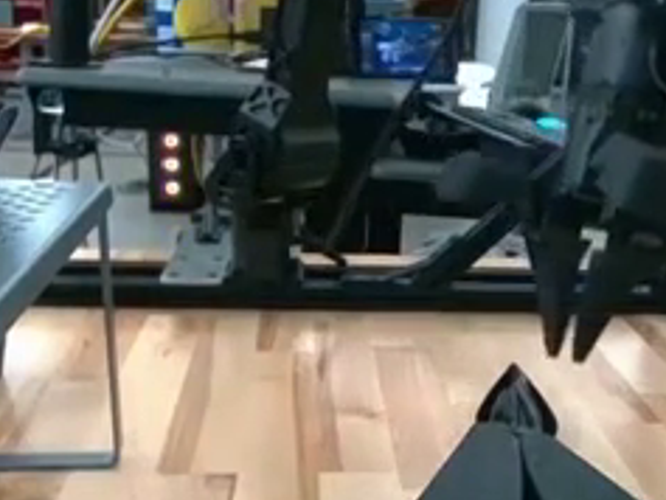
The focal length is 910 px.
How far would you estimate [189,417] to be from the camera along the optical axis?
592mm

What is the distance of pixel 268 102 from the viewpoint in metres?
0.71

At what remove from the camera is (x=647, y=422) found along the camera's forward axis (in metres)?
0.57

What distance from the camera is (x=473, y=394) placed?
2.026ft

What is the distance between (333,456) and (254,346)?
0.566 ft

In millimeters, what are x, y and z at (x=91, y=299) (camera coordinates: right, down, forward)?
(-198, 43, 785)

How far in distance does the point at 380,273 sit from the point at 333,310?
68mm

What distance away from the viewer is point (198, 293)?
2.617ft

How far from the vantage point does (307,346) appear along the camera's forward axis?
69.6 cm

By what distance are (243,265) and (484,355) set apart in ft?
0.78

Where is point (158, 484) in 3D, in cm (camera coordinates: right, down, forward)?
(-9.7, 13.3, 51.9)

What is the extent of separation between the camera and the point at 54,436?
1.871 feet

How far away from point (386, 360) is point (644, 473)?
22.0cm

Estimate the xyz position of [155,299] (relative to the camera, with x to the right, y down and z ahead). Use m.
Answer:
(-0.147, 0.043, 0.795)

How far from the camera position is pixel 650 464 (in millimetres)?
525

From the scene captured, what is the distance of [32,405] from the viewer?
610 mm
